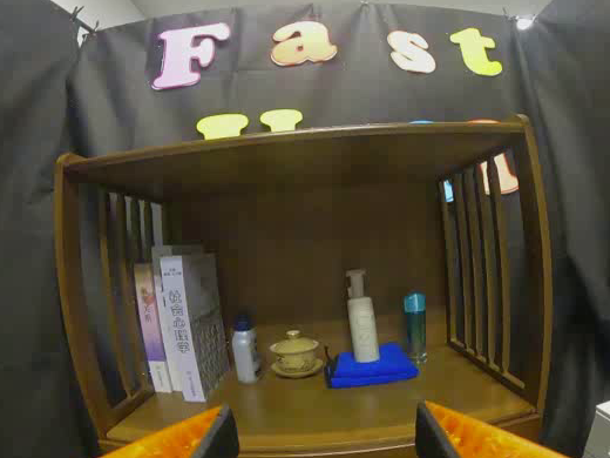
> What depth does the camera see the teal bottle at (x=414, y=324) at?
61.4 cm
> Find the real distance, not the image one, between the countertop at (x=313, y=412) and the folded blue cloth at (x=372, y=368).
14.9 cm
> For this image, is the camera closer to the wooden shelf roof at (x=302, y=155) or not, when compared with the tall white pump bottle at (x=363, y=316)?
Yep
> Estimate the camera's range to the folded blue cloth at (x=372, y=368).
56.9 cm
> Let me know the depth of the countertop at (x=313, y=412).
45.9 cm
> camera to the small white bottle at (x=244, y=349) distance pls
58.0 cm
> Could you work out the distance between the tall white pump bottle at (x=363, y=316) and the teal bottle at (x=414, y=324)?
9.0 cm
